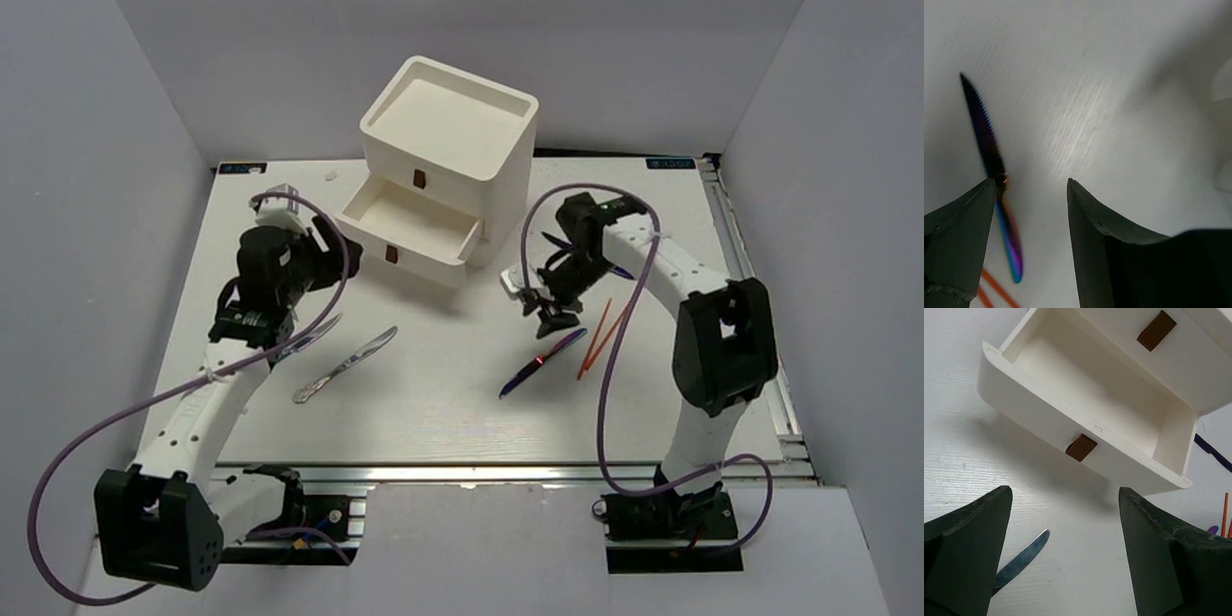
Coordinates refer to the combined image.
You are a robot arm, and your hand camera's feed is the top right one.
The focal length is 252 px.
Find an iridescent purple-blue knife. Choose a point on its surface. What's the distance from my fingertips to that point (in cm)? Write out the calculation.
Where the fingertips would meet: pixel (1030, 185), depth: about 14.9 cm
Iridescent purple-blue knife: pixel (988, 141), depth: about 24.0 cm
Forward = object depth - fingertip depth = 24.0 - 14.9 = 9.1 cm
Right of the fingertips: about -4.4 cm
Down from the fingertips: about -3.2 cm
Straight-line distance = sqrt(forward^2 + right^2 + down^2) = sqrt(9.1^2 + (-4.4)^2 + (-3.2)^2) = 10.6 cm
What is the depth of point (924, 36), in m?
0.225
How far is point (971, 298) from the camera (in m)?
0.105
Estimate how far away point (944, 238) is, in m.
0.074
